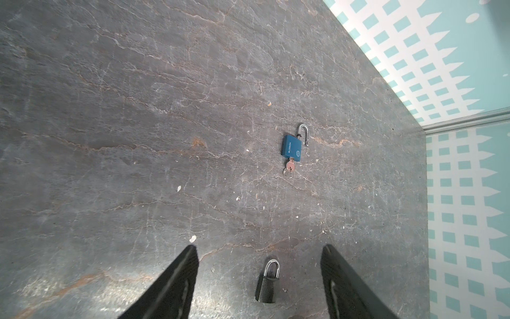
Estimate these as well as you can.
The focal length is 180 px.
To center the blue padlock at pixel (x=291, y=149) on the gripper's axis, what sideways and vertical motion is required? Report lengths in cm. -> right by 6.1 and down by 4.1
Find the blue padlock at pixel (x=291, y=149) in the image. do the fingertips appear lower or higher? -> lower
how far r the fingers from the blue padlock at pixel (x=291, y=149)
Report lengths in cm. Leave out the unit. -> 22.5
